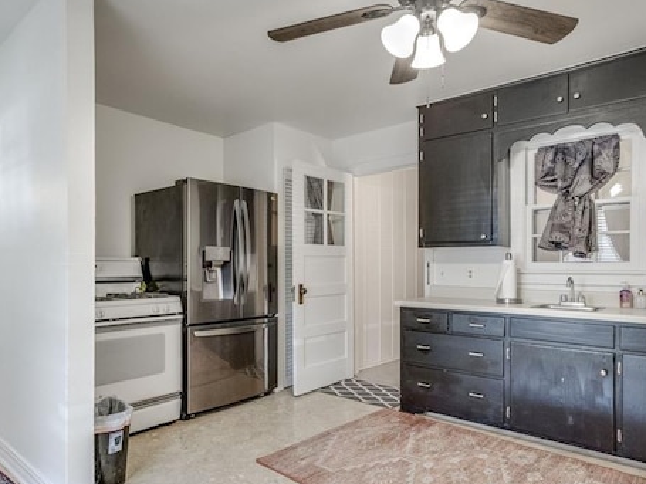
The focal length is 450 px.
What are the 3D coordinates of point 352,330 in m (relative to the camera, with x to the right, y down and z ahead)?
(0.31, 0.91, 4.64)

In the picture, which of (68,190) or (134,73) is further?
(134,73)

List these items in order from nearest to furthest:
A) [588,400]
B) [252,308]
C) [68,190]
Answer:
[68,190]
[588,400]
[252,308]

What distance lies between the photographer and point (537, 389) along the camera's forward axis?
112 inches

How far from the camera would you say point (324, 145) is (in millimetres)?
4780

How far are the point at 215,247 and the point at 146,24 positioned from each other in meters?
1.64

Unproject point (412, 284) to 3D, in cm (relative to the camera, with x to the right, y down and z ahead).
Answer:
(112, 54, 568)

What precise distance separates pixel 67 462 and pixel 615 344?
9.63ft

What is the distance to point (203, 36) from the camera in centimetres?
264

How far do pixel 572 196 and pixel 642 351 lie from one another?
46.7 inches

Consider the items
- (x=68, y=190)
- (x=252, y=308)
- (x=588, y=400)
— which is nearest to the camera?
(x=68, y=190)

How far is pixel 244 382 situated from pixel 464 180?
2410mm

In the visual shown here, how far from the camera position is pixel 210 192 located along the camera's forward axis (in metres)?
3.60

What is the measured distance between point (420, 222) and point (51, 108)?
2594 mm

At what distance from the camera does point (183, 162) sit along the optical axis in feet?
14.5

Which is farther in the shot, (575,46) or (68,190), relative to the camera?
(575,46)

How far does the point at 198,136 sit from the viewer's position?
4541 millimetres

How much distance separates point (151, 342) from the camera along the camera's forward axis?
3.22 meters

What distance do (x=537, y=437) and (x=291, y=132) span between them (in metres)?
3.25

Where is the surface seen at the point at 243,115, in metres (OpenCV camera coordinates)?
(-0.69, -1.10, 4.03)

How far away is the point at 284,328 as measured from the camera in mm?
4201

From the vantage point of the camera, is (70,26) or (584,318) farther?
(584,318)

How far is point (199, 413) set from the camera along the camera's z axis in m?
3.48
